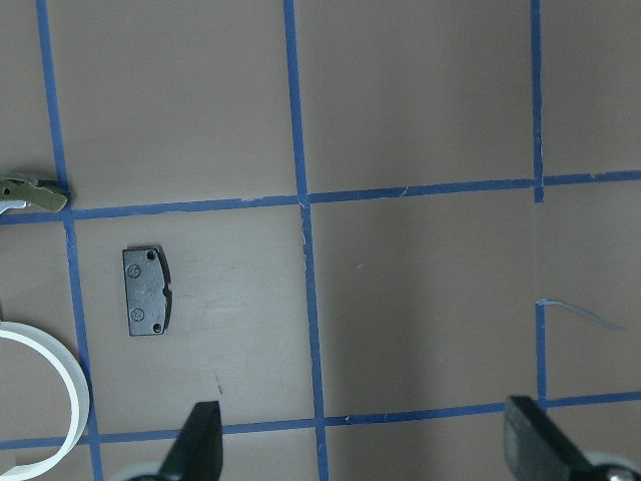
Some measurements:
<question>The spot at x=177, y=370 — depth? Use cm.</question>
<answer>Looks like 48.9 cm.</answer>
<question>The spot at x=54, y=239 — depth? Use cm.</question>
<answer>It's 47.2 cm away.</answer>
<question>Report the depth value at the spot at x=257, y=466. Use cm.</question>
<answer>That's 50.2 cm.</answer>
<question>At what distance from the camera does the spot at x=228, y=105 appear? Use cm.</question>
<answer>The depth is 46.3 cm.</answer>
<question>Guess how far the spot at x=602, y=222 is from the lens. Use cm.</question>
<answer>Close to 48.5 cm.</answer>
